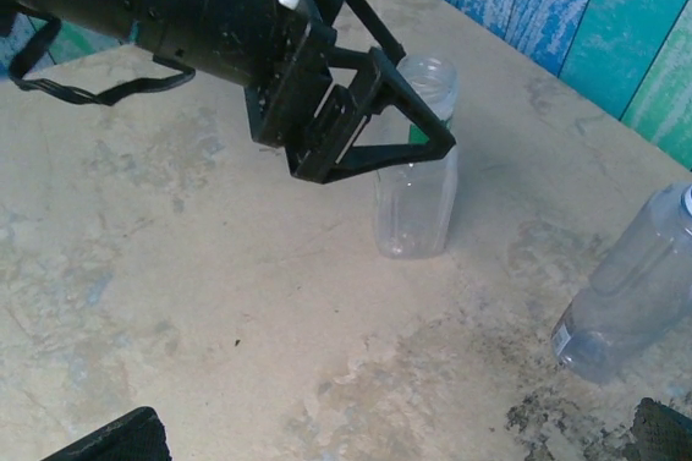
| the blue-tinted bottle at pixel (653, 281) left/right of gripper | right |
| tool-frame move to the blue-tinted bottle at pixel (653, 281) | right 132 mm, down 47 mm, forward 146 mm |
